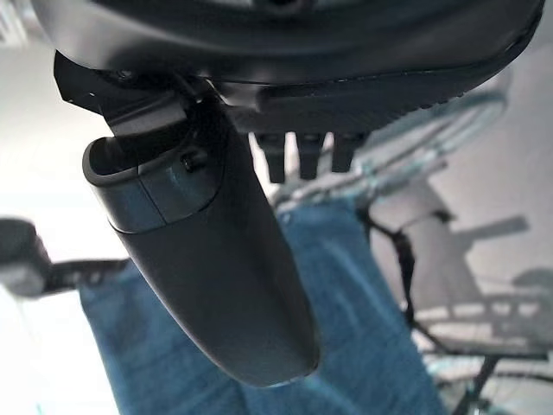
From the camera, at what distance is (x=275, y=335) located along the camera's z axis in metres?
0.089

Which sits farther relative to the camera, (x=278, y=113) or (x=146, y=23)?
(x=278, y=113)

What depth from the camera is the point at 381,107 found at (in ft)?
0.213

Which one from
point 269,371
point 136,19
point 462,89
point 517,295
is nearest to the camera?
point 136,19

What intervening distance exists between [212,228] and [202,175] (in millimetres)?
13

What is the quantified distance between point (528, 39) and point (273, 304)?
89 millimetres

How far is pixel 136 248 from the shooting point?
0.062 metres

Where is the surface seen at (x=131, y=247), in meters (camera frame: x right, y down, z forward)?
(-0.034, 0.008, 0.062)

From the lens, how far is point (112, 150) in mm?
61

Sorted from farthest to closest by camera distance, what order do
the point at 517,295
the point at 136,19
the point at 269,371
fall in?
1. the point at 517,295
2. the point at 269,371
3. the point at 136,19

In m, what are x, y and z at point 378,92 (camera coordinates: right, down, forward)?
(0.023, -0.028, 0.060)

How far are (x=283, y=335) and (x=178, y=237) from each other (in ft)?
0.173

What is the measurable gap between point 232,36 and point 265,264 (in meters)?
0.055

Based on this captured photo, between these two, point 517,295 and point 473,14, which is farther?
point 517,295

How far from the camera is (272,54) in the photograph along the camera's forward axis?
0.046m

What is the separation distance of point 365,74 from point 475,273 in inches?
30.78

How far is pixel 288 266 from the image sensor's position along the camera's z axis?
8.7 cm

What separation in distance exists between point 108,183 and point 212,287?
3.6 cm

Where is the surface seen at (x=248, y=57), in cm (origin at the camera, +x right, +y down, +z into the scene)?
(-0.5, -2.8, 4.6)

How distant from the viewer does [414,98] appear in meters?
0.060

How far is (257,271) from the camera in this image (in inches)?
2.92

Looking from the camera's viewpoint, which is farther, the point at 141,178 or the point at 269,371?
the point at 269,371

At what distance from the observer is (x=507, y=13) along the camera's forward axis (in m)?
0.048
